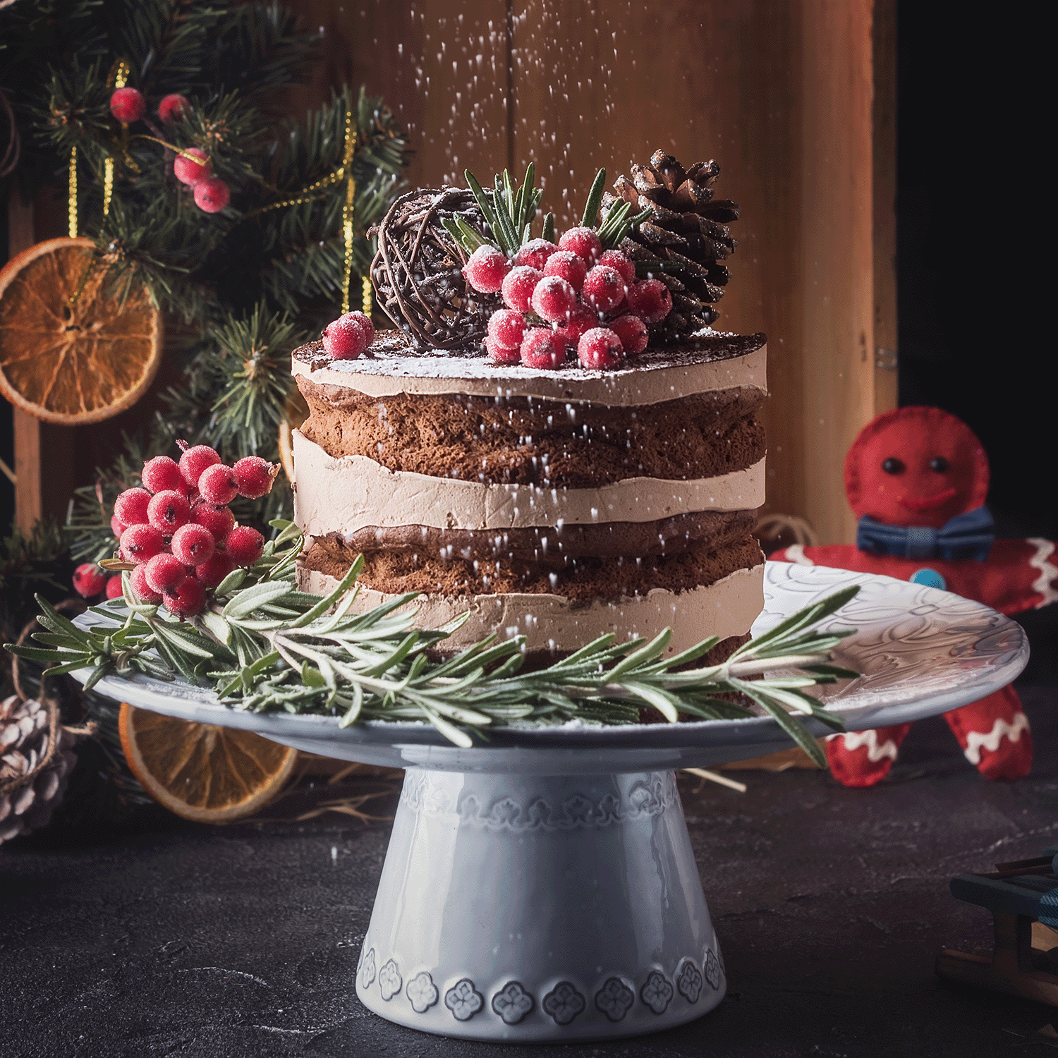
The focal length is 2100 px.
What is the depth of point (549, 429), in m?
0.601
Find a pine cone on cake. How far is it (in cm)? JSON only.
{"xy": [678, 237], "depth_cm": 65.5}
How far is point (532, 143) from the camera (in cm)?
92.8
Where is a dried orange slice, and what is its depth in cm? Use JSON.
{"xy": [202, 765], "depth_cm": 88.7}
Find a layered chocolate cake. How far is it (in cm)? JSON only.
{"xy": [543, 421], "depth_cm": 59.9}
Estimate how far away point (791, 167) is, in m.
0.955
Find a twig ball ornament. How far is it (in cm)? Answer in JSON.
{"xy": [432, 270], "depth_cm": 65.1}
